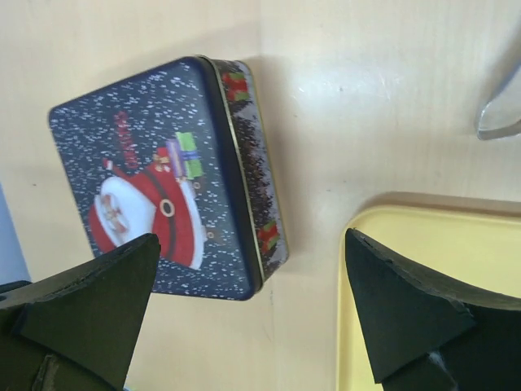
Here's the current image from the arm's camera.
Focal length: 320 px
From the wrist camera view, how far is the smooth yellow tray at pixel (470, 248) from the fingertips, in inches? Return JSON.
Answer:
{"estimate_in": 5.6}
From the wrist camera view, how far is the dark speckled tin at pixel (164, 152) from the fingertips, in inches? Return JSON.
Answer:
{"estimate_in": 4.1}
